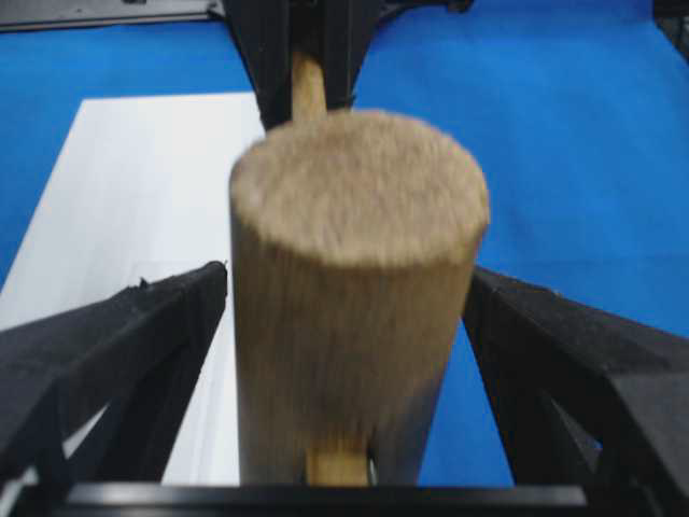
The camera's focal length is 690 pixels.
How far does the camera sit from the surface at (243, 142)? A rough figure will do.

Roughly 53 cm from the viewpoint.

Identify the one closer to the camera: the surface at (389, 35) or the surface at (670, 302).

the surface at (670, 302)

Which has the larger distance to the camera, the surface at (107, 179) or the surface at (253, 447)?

It would be the surface at (107, 179).

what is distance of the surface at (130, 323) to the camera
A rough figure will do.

Estimated at 12 cm.

